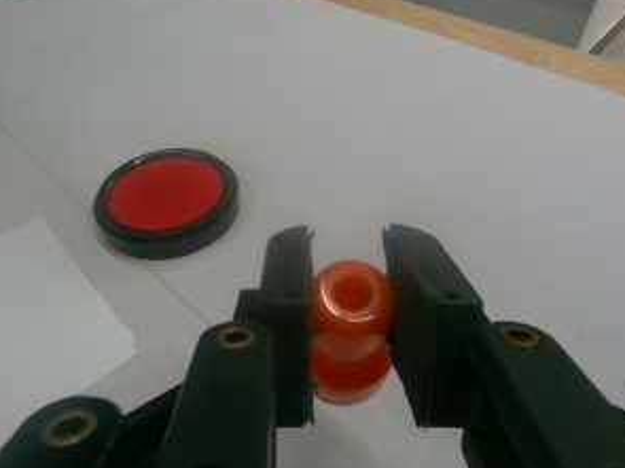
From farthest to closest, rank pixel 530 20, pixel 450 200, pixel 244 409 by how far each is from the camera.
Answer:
1. pixel 530 20
2. pixel 450 200
3. pixel 244 409

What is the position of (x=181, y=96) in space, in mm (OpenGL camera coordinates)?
(-89, 93, -310)

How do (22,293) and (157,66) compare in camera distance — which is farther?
(157,66)

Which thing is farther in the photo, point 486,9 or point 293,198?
point 486,9

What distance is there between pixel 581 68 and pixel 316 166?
0.26 metres

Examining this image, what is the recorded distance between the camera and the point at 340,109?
0.29 metres

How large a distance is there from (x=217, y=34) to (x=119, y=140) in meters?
0.16

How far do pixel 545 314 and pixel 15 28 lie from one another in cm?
45.6

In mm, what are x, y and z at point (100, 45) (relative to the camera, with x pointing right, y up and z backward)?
(-171, 152, -369)

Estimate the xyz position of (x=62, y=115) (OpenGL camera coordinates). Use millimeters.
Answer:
(-162, 77, -295)

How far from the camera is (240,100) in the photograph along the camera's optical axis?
305mm

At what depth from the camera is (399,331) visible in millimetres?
91

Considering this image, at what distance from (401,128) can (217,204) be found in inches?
5.02

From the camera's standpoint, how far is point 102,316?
18.5cm

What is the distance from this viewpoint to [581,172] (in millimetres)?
246

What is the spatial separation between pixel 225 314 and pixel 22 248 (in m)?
0.11

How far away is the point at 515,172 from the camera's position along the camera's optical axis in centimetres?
24.7

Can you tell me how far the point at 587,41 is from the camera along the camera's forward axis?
1.43 meters

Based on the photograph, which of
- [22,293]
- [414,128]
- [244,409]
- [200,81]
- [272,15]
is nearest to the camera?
[244,409]

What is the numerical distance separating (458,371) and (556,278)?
5.65 inches

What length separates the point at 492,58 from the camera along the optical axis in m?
0.34

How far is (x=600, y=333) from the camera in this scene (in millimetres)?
177
